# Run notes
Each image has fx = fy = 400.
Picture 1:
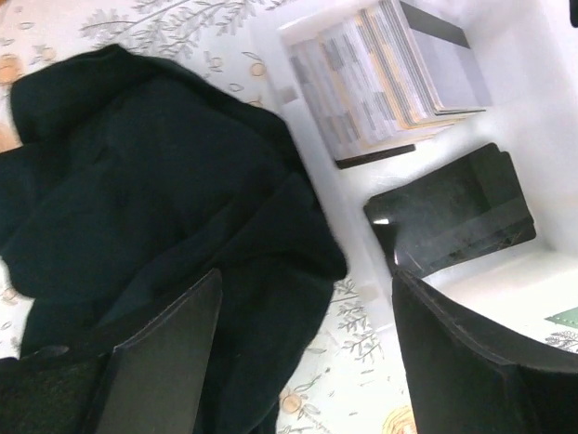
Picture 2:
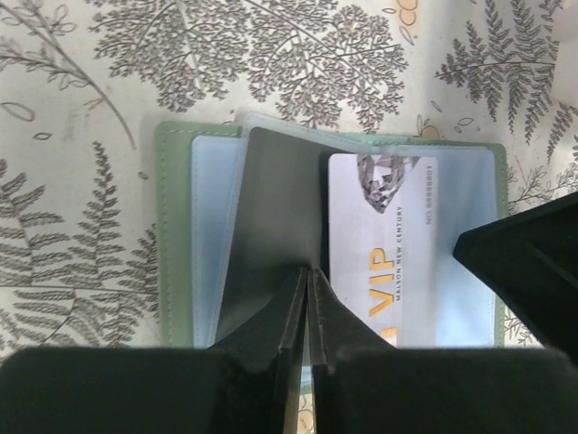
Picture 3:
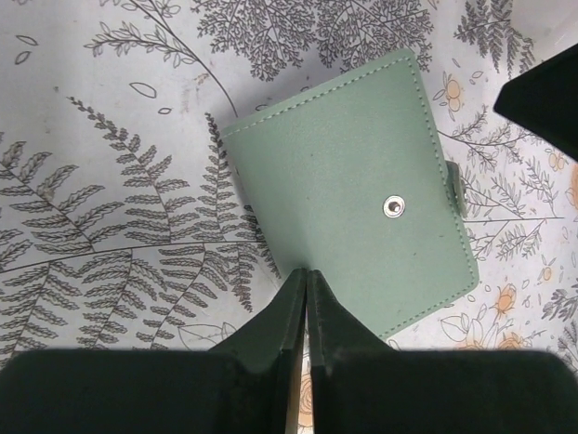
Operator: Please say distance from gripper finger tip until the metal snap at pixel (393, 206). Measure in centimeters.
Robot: 4.4 cm
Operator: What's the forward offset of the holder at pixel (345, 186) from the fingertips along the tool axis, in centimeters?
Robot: 2.7 cm
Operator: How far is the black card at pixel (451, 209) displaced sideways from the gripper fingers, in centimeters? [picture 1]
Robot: Right by 8.4 cm
